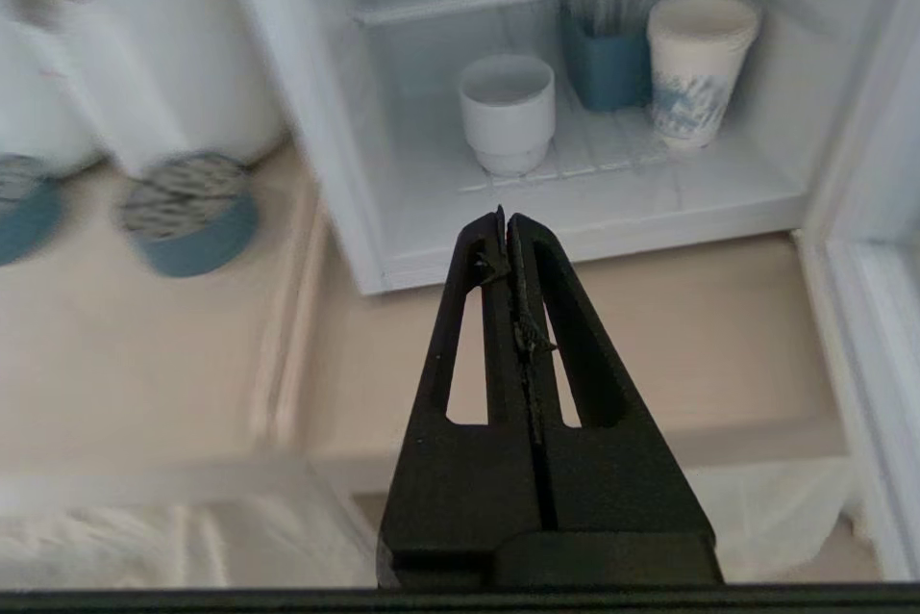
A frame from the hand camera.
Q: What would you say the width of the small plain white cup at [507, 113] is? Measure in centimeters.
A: Somewhere near 6.9 cm.
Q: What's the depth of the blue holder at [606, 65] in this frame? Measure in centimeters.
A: The camera is 49.4 cm from the blue holder at [606, 65].
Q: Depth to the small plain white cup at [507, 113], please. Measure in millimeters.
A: Estimated at 450 mm.
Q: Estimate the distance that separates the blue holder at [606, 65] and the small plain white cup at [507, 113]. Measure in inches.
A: 4.2 in or so.
